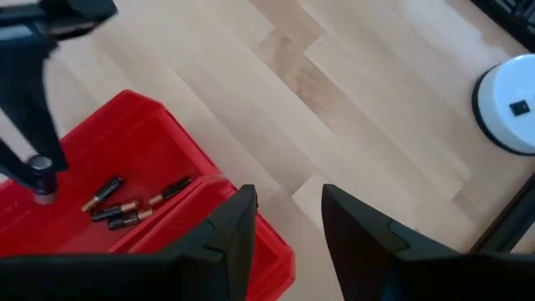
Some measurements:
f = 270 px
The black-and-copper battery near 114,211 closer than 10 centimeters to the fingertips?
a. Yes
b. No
b.
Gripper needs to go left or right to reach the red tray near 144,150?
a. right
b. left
b.
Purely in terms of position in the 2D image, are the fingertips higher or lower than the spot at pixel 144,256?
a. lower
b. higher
b.
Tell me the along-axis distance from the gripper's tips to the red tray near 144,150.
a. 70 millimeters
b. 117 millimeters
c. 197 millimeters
c.
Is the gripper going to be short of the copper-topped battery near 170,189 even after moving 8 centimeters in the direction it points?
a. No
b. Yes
b.
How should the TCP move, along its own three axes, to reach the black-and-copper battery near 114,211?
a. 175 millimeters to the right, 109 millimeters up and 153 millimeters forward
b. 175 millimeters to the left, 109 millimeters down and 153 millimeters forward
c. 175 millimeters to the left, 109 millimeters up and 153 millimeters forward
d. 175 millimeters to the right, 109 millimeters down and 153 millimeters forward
b.
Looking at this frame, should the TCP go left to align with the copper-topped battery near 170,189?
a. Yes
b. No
a.
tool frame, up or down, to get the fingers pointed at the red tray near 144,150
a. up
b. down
b.
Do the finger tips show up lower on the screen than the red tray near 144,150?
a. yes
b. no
a.
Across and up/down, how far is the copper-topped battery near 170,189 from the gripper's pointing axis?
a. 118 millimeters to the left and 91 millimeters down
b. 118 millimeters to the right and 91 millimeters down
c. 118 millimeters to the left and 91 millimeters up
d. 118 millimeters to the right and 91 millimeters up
a.
